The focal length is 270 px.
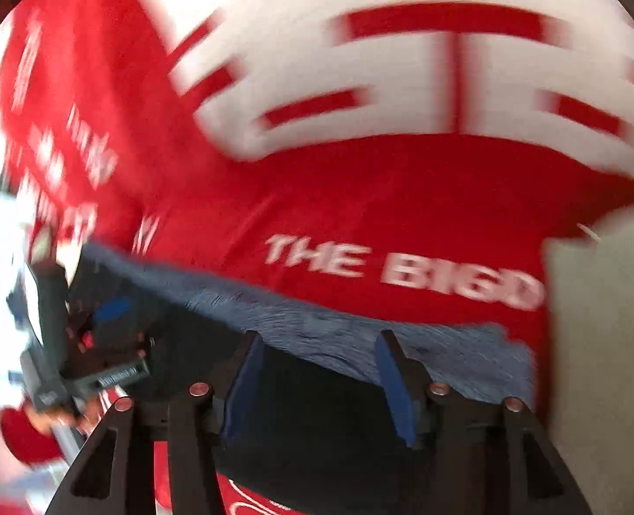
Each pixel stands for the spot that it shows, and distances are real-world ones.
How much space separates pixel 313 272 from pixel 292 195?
82 millimetres

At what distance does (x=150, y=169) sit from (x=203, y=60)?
0.211 meters

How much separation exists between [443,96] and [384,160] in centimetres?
7.5

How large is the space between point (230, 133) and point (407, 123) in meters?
0.148

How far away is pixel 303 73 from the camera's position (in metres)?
0.144

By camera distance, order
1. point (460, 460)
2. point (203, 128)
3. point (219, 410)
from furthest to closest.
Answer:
1. point (203, 128)
2. point (219, 410)
3. point (460, 460)

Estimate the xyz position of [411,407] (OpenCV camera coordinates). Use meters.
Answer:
(0.028, 0.044, 0.066)

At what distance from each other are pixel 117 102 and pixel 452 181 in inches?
12.83

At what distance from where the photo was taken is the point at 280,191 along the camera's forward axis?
0.849 feet

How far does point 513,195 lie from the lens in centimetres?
15.7

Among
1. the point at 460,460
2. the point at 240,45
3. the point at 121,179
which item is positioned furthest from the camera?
the point at 121,179

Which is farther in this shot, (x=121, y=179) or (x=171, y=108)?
(x=121, y=179)

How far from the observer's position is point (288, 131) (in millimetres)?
199

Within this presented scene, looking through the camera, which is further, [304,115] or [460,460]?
[304,115]

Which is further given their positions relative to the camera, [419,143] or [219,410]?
[419,143]

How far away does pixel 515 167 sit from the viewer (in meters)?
0.146

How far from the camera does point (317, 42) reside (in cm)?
12.1

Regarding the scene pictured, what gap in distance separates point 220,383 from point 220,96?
19.8 centimetres

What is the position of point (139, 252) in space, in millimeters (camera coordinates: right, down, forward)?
(-299, -11, 381)

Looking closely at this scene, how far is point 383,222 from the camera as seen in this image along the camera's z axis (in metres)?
0.203

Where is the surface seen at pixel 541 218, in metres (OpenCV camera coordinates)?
(0.161, -0.031, 0.141)

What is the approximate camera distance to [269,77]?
0.151 m

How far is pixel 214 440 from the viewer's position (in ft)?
0.192
